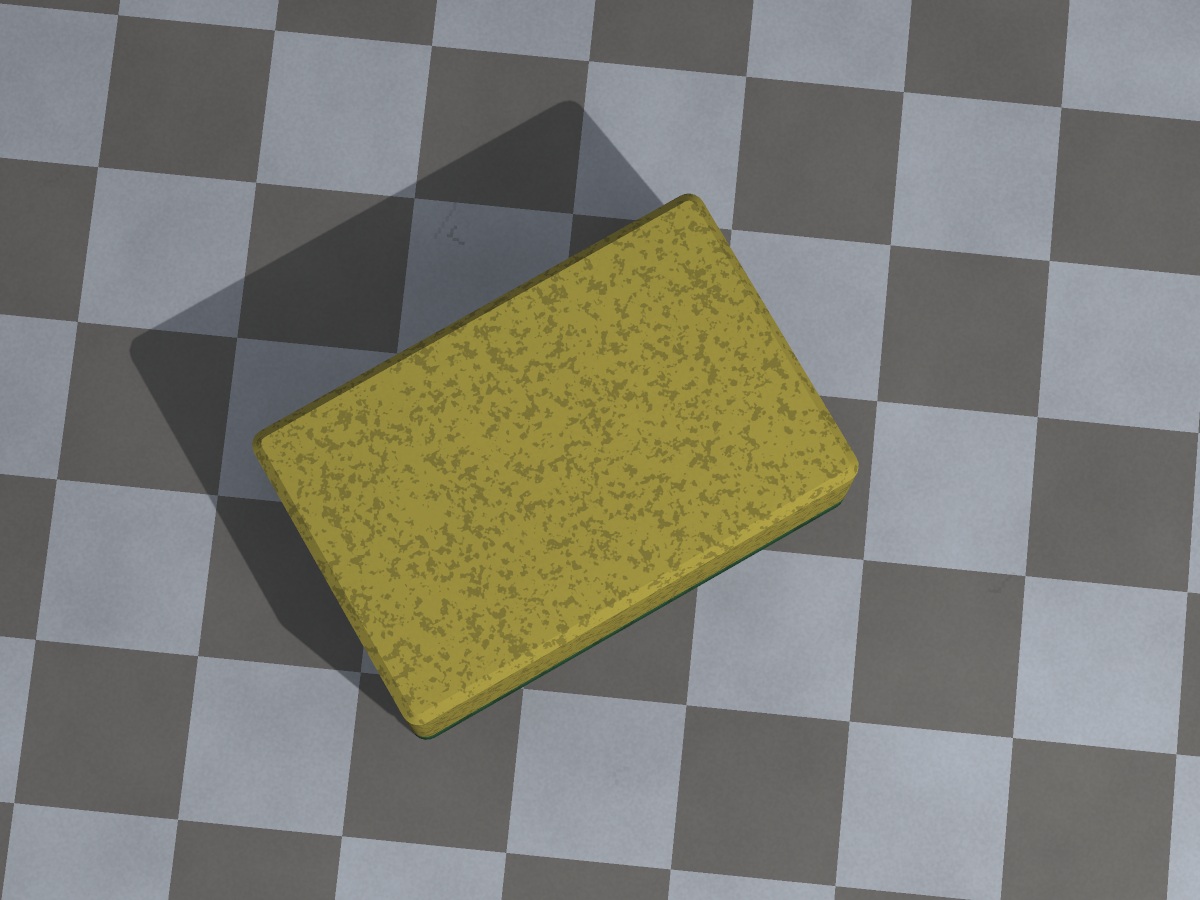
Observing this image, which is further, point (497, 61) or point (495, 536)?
point (497, 61)

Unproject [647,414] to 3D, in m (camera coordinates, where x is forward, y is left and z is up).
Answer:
(0.627, -0.009, 0.007)

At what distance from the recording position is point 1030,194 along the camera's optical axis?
0.67m

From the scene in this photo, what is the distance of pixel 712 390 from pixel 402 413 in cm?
6.2

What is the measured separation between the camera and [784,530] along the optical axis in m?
0.65

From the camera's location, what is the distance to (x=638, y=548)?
62.2 cm

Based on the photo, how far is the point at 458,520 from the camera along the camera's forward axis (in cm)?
62.3

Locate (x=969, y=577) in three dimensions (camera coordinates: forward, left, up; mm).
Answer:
(660, -78, -27)

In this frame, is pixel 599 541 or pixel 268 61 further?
pixel 268 61

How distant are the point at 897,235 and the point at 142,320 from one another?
0.533 ft

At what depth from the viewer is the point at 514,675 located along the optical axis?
625mm

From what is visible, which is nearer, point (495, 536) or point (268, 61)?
point (495, 536)

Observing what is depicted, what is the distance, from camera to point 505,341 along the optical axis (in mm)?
629

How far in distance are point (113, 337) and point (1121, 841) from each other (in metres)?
0.24

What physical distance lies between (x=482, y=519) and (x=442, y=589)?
0.053 feet

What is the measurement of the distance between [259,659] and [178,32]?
5.43 inches

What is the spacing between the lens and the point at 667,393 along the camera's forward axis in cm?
62.8

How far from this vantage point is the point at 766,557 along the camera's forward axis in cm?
66.0

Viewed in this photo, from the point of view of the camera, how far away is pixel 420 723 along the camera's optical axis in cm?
61.8

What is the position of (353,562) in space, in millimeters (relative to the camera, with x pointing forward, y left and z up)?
(621, 49, -22)
